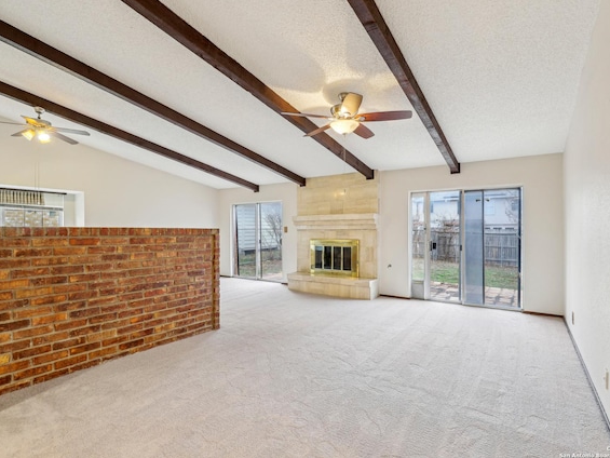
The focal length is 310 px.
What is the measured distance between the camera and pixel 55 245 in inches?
109

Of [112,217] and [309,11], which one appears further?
[112,217]

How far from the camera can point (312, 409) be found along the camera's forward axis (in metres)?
2.23

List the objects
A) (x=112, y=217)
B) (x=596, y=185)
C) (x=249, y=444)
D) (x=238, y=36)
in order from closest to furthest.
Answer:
(x=249, y=444)
(x=596, y=185)
(x=238, y=36)
(x=112, y=217)

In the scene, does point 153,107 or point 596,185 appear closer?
point 596,185

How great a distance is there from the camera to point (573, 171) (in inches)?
135

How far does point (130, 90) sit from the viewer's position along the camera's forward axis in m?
3.89

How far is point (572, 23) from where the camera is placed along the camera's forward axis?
89.7 inches

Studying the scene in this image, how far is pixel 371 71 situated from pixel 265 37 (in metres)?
1.07

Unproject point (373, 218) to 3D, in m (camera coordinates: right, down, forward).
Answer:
(1.30, -0.20, 5.93)

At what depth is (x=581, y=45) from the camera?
2.47 metres

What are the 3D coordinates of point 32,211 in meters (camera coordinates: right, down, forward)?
(-5.25, -0.35, 6.02)

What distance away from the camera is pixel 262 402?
7.63ft

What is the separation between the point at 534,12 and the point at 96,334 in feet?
14.9

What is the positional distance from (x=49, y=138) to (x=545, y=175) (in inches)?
289

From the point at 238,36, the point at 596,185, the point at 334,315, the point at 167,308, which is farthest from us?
the point at 334,315

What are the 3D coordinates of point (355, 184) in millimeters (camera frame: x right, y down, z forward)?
(1034, -914, 6313)

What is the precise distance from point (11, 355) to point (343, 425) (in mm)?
2674

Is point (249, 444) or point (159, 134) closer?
point (249, 444)

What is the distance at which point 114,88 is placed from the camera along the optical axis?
12.2 feet

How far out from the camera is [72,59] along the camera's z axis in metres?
3.38

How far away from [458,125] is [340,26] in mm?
2249

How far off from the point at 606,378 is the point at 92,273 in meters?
4.20
